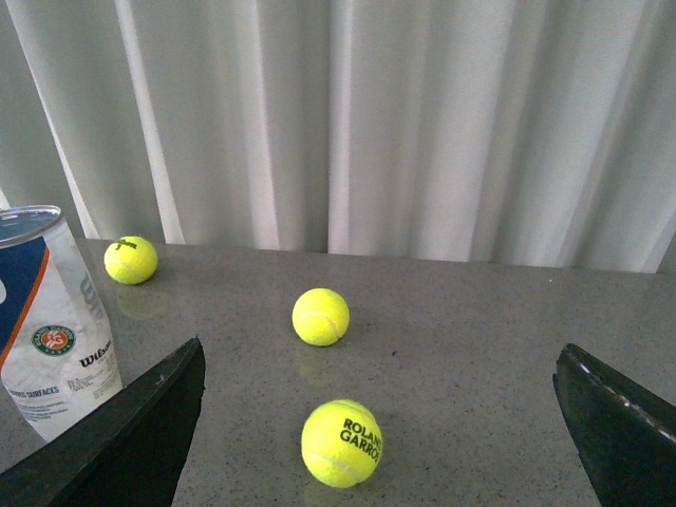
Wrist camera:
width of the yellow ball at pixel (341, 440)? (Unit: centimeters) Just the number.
6.6

